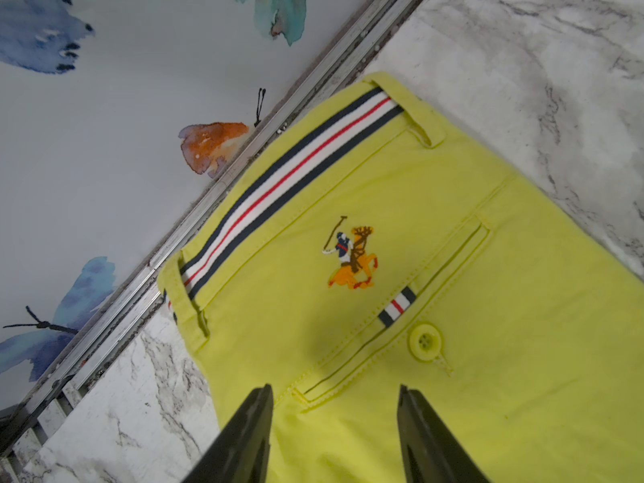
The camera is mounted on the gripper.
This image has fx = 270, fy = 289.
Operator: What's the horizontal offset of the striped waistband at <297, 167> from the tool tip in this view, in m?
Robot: To line the gripper up with the striped waistband at <297, 167>, it needs to move 0.022 m to the left.
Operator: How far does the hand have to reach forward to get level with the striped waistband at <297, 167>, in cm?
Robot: Depth-wise, along the approach, the striped waistband at <297, 167> lies in front of the fingers by 11.7 cm.
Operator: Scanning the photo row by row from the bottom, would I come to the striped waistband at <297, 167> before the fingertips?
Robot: No.
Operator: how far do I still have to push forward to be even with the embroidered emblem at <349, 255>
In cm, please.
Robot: The embroidered emblem at <349, 255> lies ahead of the gripper tips, along the gripper axis, by 7.8 cm.
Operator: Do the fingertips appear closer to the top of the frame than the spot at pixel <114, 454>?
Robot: Yes.
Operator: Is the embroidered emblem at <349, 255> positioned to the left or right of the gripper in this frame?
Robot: The embroidered emblem at <349, 255> lies to the gripper's right.
